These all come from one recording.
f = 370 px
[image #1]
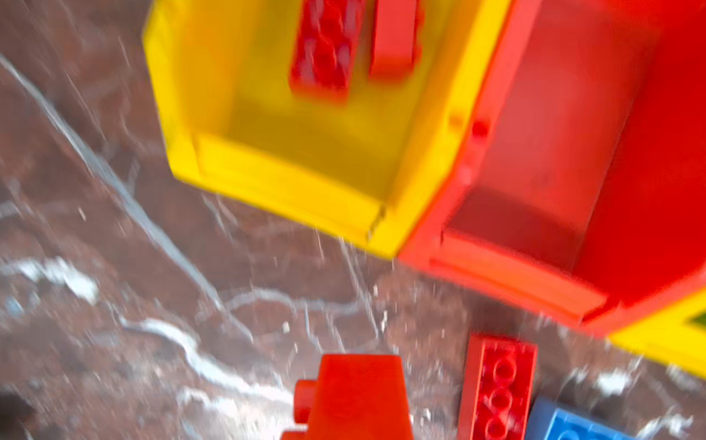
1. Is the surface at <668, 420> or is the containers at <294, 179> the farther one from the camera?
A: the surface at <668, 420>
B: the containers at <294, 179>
A
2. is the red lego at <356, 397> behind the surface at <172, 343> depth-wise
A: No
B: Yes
A
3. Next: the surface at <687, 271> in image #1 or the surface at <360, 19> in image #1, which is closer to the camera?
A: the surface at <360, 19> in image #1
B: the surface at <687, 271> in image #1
B
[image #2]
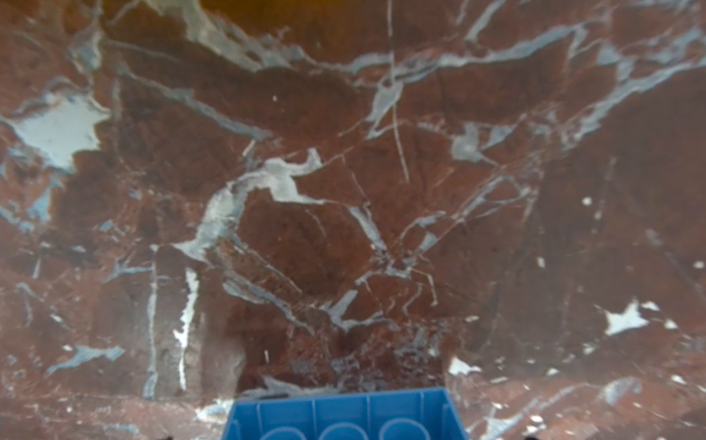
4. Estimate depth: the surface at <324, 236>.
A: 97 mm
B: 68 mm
A
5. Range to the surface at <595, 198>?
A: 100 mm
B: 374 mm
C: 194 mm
A
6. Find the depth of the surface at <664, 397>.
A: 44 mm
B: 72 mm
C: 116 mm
C
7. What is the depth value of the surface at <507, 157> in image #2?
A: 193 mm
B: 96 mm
B
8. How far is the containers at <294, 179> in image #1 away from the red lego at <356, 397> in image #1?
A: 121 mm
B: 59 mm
A
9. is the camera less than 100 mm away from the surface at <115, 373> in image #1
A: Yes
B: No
B
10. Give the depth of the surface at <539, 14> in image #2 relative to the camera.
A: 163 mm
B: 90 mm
B
